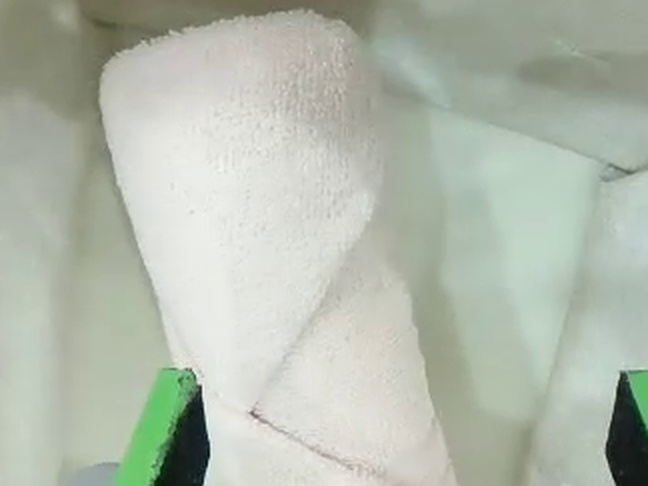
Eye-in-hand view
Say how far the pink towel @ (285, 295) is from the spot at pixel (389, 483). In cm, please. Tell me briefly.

roughly 6.4 cm

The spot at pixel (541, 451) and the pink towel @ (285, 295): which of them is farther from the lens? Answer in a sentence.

My answer is the spot at pixel (541, 451).

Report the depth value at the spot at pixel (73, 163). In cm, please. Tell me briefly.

Somewhere near 22.3 cm.

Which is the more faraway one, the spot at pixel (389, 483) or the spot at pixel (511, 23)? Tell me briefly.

the spot at pixel (389, 483)

